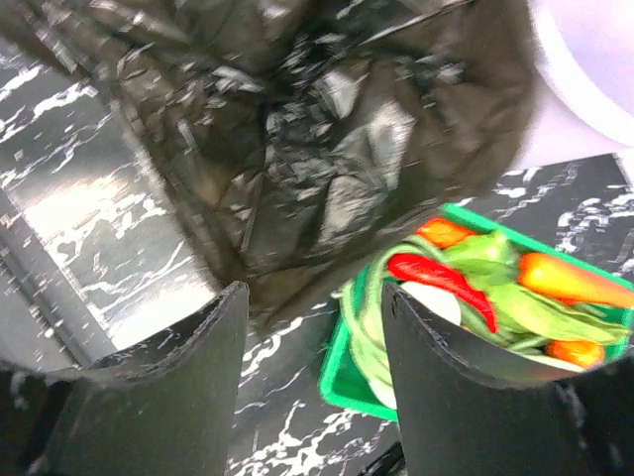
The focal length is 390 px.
Going by the photo, to move the bag at <307, 128> to where the carrot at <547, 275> is, would you go right or left?
Options: right | left
right
From the camera's point of view, does the carrot need to move closer or farther to get to the bag at <307, 128>?
Options: farther | closer
closer
If someone slid the bag at <307, 128> over to the carrot, would it travel up or down in the frame?
Options: down | up
down
